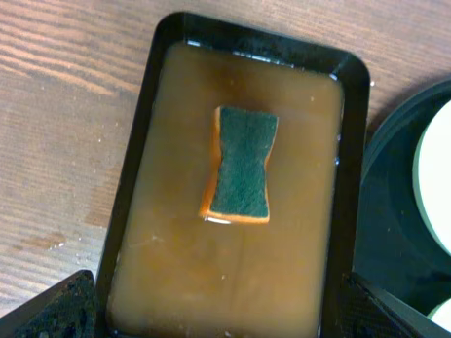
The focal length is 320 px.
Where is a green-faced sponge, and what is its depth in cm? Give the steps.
Pixel: (236, 203)
Edge pixels: (233, 222), (250, 111)
Size in pixels = √((250 − 233)² + (222 − 111)²) = 112 px
Physical size ≈ 9.1 cm
Depth = focal length × physical size / size in pixels = 320 × 9.1 / 112 = 26.0 cm
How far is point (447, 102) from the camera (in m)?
0.29
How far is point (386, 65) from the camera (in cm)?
32.2
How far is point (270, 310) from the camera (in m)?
0.26
